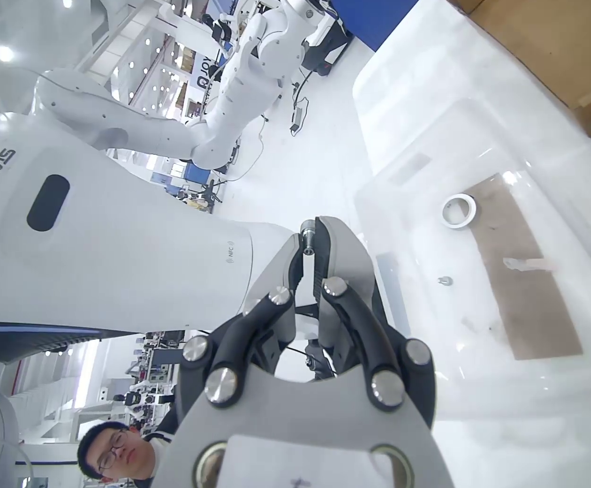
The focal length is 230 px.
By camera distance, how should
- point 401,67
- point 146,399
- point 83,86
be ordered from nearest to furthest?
point 83,86
point 401,67
point 146,399

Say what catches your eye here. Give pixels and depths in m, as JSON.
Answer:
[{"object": "tiny metal stud", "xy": [307, 236], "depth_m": 0.127}]

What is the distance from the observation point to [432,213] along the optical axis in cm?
34.2

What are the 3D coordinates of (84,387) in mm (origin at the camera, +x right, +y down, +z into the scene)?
(-3843, 2628, 3996)

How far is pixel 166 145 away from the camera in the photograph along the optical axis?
19.57 inches

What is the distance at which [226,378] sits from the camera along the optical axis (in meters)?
0.06

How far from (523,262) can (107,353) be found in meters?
5.86

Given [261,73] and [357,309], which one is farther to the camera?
[261,73]

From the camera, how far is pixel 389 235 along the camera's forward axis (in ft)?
1.31

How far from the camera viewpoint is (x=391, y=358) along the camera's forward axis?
0.07m

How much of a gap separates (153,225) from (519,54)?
1.821 feet

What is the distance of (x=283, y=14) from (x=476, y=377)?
596 millimetres

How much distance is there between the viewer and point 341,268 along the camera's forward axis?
10.2cm

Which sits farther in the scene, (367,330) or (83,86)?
(83,86)

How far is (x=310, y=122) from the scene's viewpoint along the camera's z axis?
2.09 m

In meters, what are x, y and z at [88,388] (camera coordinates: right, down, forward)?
(-3.789, 2.670, 4.032)

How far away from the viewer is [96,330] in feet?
0.91

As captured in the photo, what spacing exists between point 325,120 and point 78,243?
6.727 ft
